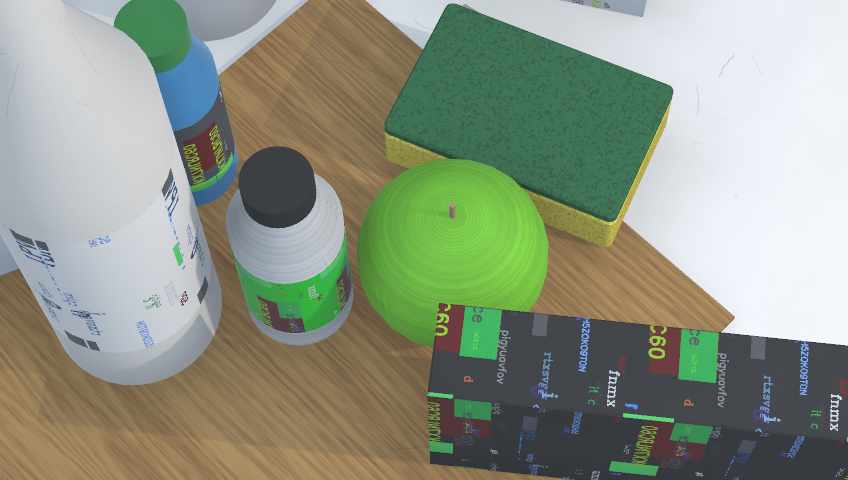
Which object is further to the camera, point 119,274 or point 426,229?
point 426,229

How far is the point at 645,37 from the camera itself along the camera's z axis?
856 millimetres

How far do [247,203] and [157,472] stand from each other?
0.478 ft

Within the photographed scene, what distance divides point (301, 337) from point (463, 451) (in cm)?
9.3

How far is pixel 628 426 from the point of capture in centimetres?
68.9

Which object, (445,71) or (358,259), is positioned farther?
(445,71)

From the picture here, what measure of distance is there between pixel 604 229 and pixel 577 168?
3.0cm

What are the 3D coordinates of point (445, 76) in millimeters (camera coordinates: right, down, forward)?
(10, -75, 807)

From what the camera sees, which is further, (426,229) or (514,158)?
(514,158)

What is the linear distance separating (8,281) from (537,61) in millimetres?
263

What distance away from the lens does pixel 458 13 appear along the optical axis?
82.2 cm

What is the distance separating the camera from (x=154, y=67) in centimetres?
71.7

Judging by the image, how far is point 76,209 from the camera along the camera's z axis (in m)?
0.623

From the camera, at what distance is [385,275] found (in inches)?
28.97

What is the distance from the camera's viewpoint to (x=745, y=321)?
79.2cm

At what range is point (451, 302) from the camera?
0.728 meters

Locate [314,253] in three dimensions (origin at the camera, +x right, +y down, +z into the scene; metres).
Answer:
(-0.044, 0.005, 0.714)

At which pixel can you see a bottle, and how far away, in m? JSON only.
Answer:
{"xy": [290, 248], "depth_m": 0.708}
